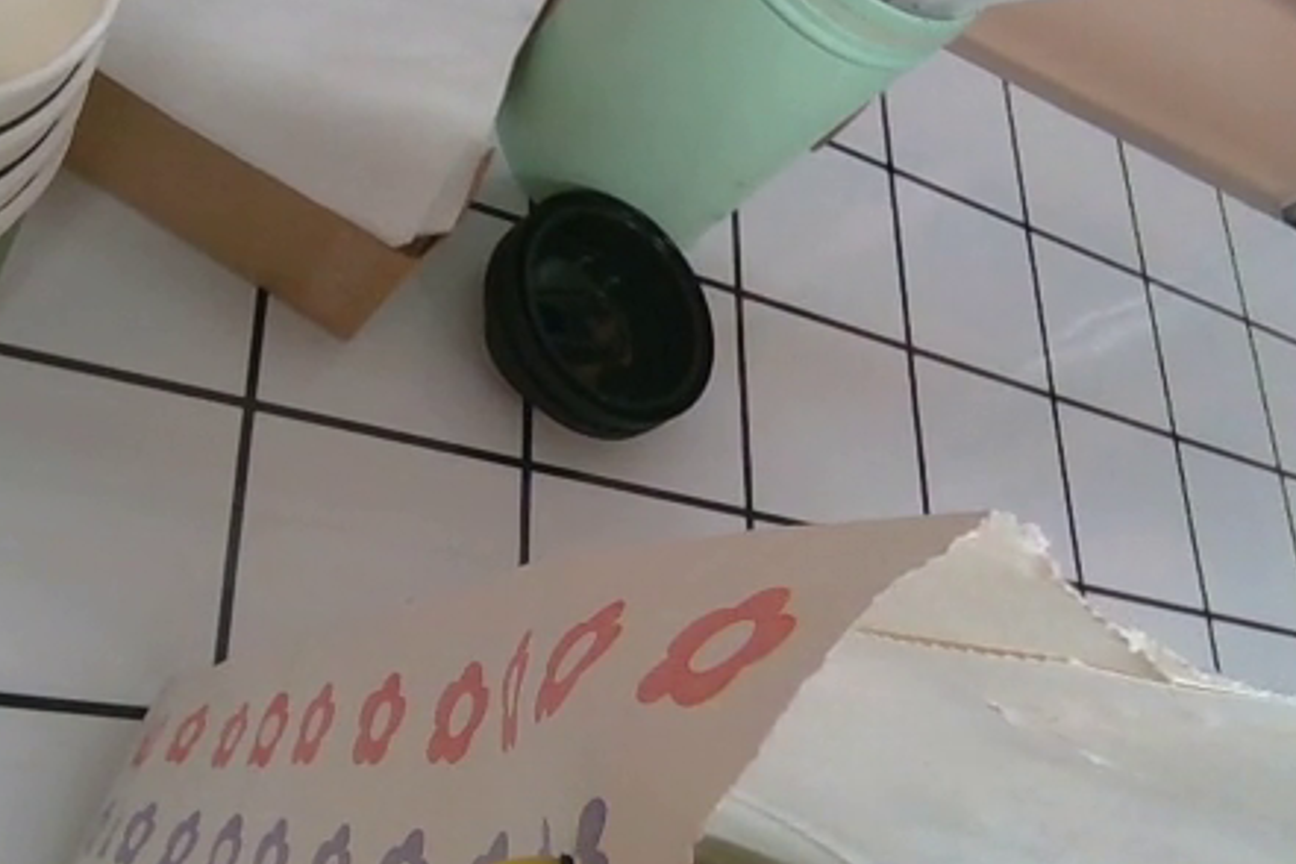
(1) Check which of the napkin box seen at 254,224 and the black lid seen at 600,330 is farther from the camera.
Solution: It would be the black lid.
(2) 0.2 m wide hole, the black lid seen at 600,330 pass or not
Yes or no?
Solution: Yes.
